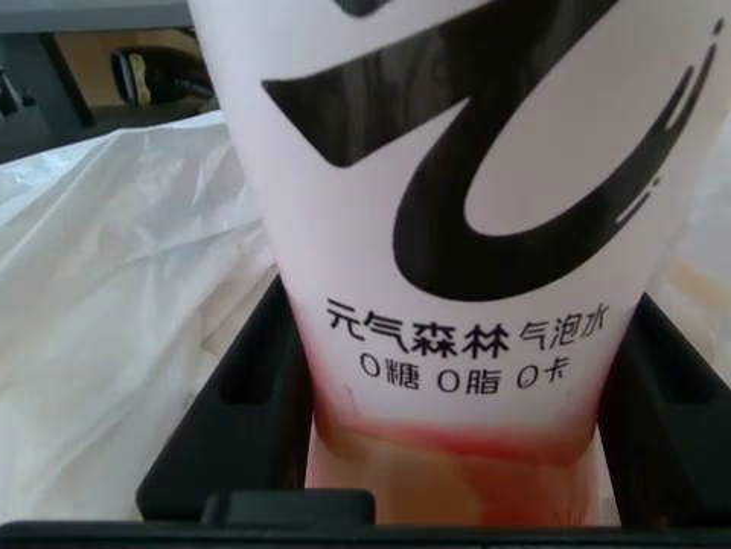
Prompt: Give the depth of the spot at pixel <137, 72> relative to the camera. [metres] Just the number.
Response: 0.586

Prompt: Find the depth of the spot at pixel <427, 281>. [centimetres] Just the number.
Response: 6.2

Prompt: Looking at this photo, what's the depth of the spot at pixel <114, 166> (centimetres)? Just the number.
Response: 18.9

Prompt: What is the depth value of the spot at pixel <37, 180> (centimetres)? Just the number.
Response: 17.7

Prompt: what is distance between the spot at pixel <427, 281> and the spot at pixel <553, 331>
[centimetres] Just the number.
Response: 2.0

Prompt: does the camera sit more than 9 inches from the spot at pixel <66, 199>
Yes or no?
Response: no

